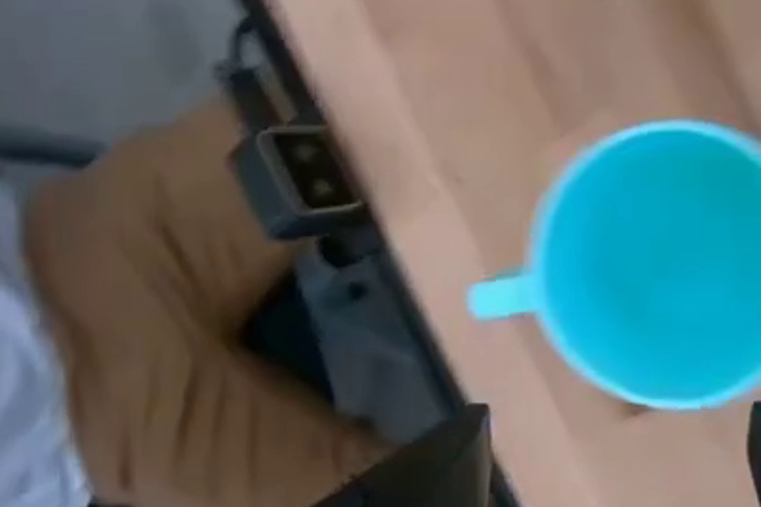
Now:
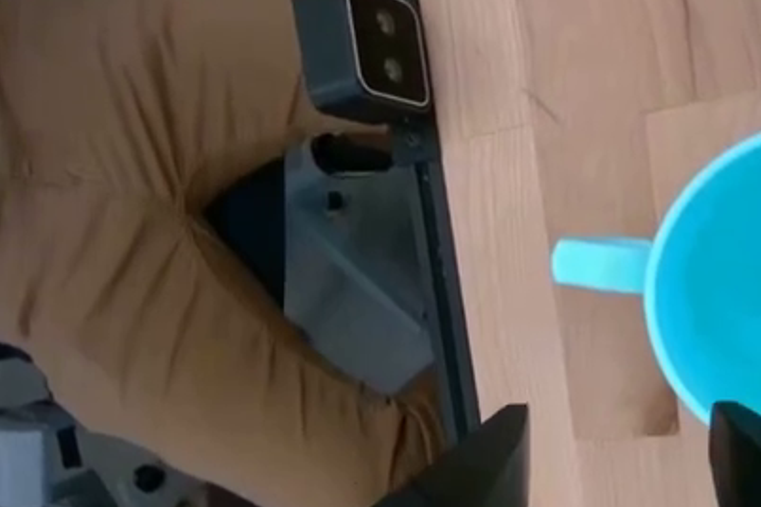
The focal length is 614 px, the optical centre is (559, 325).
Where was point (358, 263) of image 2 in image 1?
[394, 340]
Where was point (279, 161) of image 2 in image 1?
[290, 273]
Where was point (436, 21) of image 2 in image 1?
[350, 135]
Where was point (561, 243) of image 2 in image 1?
[475, 286]
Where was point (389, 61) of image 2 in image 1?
[317, 181]
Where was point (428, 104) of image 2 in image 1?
[361, 203]
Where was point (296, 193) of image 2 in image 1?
[317, 296]
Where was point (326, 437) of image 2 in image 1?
hidden
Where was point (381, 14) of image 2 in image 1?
[300, 148]
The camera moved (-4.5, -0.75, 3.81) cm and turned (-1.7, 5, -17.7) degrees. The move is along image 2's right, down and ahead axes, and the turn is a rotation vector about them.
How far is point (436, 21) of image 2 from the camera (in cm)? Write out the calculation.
Same point in image 1: (350, 135)
Lens distortion: small
With the camera's turn undone = (350, 135) rotated by (1.7, -5, 17.7) degrees = (361, 44)
Parallax in x = 361 - 436 = -75 px
Pixels from centre = 361 - 559 = -198 px
Depth = (focal length × move right - pixels from centre × move ahead) / parallax = (614 × (-4.5) - (-198) × 3.81) / (-75) = (-2763 - (-754.38)) / (-75) = -2008.62 / (-75) = 26.8 cm
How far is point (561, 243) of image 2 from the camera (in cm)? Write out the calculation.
Same point in image 1: (475, 286)
Lens distortion: small
With the camera's turn undone = (475, 286) rotated by (1.7, -5, 17.7) degrees = (439, 235)
Parallax in x = 439 - 561 = -122 px
Pixels from centre = 439 - 559 = -120 px
Depth = (focal length × move right - pixels from centre × move ahead) / parallax = (614 × (-4.5) - (-120) × 3.81) / (-122) = (-2763 - (-457.2)) / (-122) = -2305.8 / (-122) = 18.9 cm
